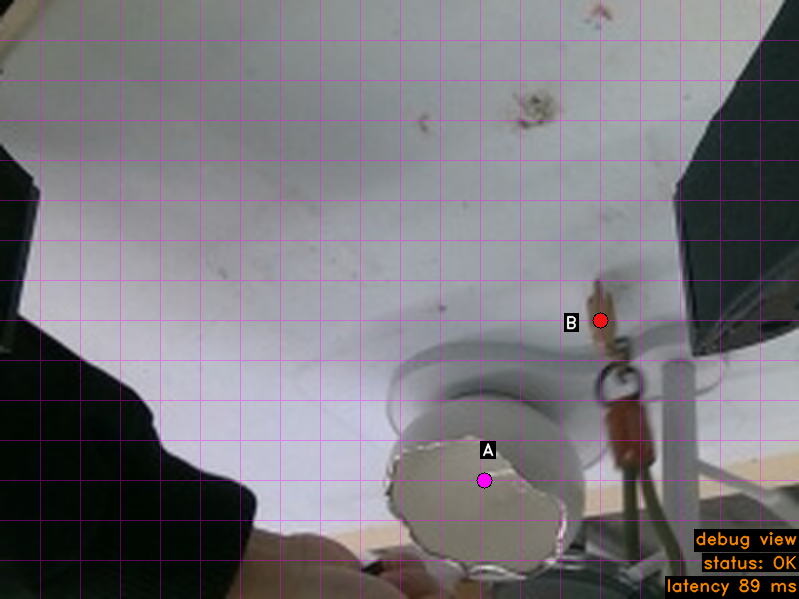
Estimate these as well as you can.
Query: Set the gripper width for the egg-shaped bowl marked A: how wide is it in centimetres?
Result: 13.4
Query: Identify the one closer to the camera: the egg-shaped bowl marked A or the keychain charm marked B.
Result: keychain charm
